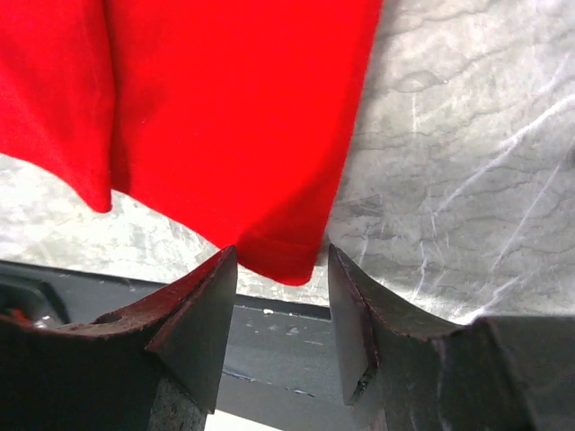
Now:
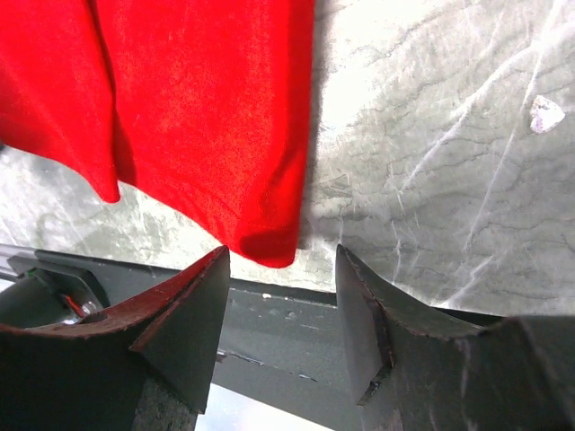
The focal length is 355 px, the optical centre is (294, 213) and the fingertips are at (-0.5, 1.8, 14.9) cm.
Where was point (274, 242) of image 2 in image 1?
[290, 256]
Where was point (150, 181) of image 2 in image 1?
[147, 190]
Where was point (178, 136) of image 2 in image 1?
[192, 145]
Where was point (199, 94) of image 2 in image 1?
[226, 103]
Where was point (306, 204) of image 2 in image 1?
[331, 221]
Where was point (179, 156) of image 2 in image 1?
[190, 165]
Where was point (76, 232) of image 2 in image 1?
[36, 239]
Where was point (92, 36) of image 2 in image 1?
[101, 33]
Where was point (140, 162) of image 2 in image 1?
[138, 169]
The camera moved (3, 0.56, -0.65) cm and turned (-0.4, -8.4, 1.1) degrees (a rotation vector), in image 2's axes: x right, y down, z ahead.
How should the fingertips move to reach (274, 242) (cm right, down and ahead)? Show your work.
In image 1: (290, 256)
Lens distortion: small
Corrected for the turn = (290, 256) rotated by (0.4, 8.4, -1.1) degrees = (343, 253)
Disparity in x = 343 - 274 = 69 px
Pixels from centre = 343 - 294 = 49 px
Depth = (focal length * move right - pixels from centre * move ahead) / disparity = (355 * 3 - 49 * (-0.65)) / 69 = (1065 - (-31.85)) / 69 = 1096.85 / 69 = 15.9 cm
Right of the camera = (x - centre x) * depth / focal length = (274 - 294) * 15.9 / 355 = -0.9 cm
Down from the camera = (y - centre y) * depth / focal length = (242 - 213) * 15.9 / 355 = 1.3 cm
Offset = (right, down, depth) - fingertips = (-0.9, 1.3, 15.9) - (-0.5, 1.8, 14.9) = (-0.4, -0.5, 1.0) cm
Between the fingers? maybe
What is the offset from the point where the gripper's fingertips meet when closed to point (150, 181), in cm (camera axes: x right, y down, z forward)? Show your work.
In image 1: (147, 190)
Lens distortion: small
Corrected for the turn = (147, 190) rotated by (0.4, 8.4, -1.1) degrees = (204, 191)
Disparity in x = 204 - 150 = 54 px
Pixels from centre = 204 - 294 = -90 px
Depth = (focal length * move right - pixels from centre * move ahead) / disparity = (355 * 3 - (-90) * (-0.65)) / 54 = (1065 - 58.5) / 54 = 1006.5 / 54 = 18.6 cm
Right of the camera = (x - centre x) * depth / focal length = (150 - 294) * 18.6 / 355 = -7.5 cm
Down from the camera = (y - centre y) * depth / focal length = (181 - 213) * 18.6 / 355 = -1.7 cm
Offset = (right, down, depth) - fingertips = (-7.5, -1.7, 18.6) - (-0.5, 1.8, 14.9) = (-7.0, -3.5, 3.7) cm
Between the fingers? no
